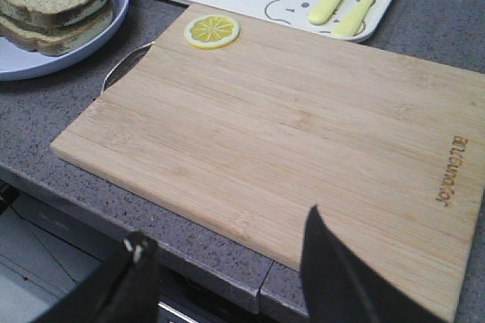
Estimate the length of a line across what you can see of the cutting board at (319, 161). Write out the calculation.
True size ~ 32.7 cm
Edges: (91, 105), (479, 200)
Apparent size = sqrt((479 - 91)**2 + (200 - 105)**2) = 399 px
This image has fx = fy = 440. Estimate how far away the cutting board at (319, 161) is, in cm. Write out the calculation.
Depth = focal length * true size / apparent size = 440 * 32.7 / 399 = 36.1 cm
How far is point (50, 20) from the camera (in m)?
0.456
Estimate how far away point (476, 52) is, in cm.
43.7
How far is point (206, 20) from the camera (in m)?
0.477
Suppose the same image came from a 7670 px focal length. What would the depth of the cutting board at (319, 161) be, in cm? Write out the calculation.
Depth = focal length * true size / apparent size = 7670 * 32.7 / 399 = 628.6 cm
